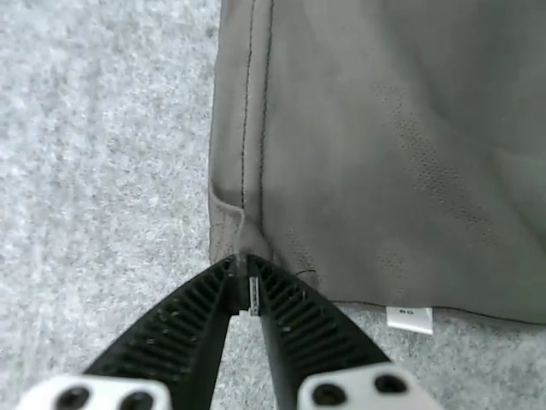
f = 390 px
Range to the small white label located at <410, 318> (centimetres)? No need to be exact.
15 cm.
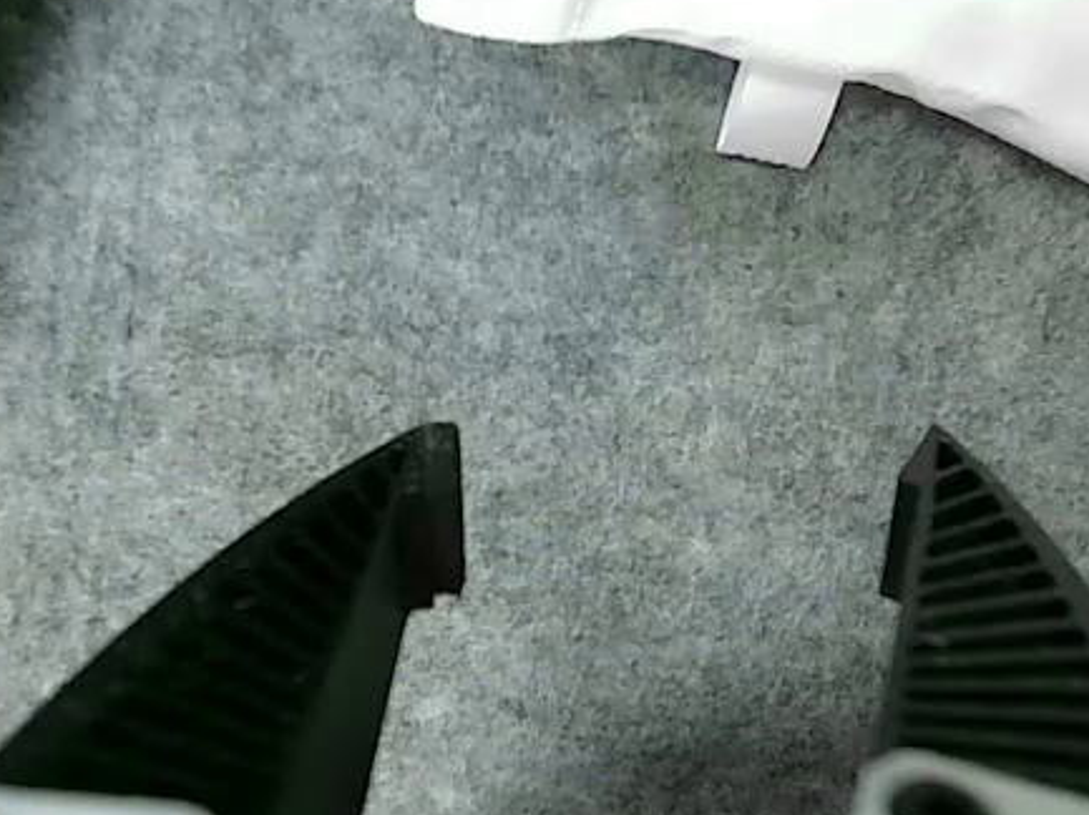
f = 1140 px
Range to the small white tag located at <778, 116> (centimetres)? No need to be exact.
17 cm.
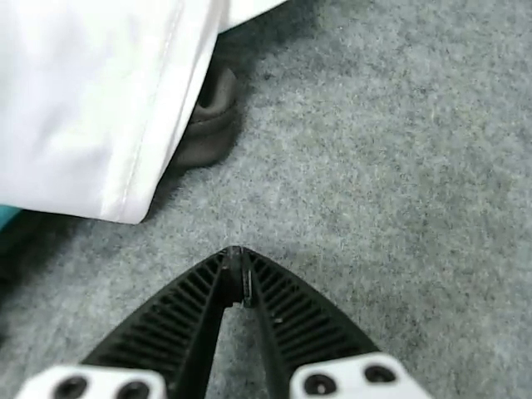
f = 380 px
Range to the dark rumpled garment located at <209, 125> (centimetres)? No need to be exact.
15 cm.
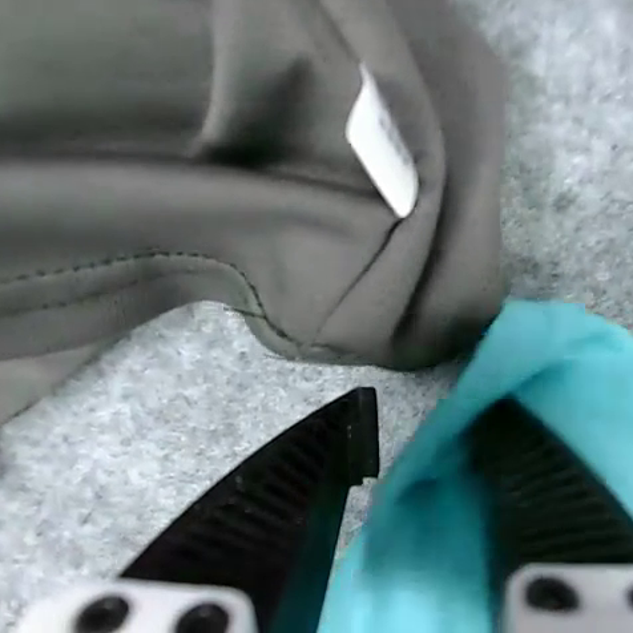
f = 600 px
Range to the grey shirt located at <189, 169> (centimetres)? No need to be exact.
8 cm.
